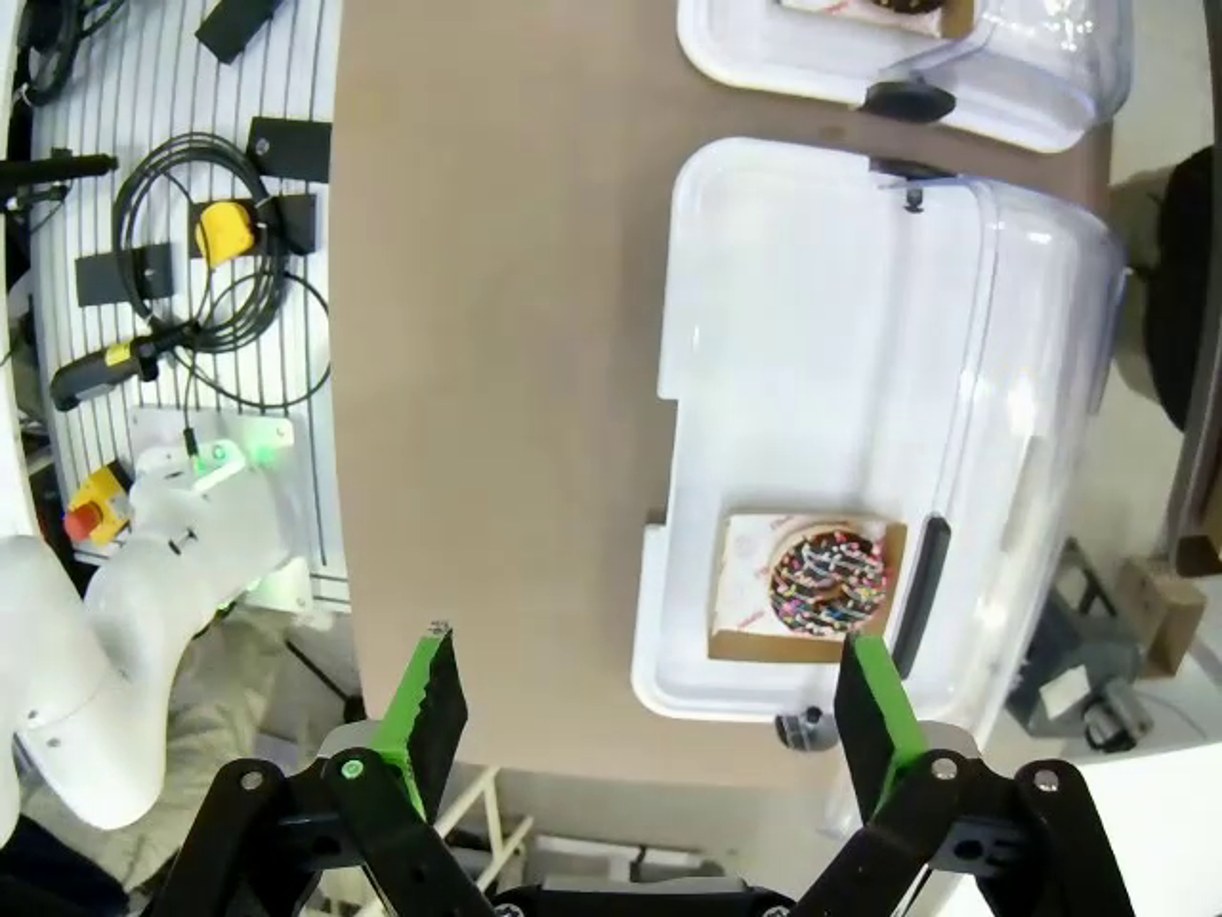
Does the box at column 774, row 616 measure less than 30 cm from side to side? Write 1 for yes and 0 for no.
1
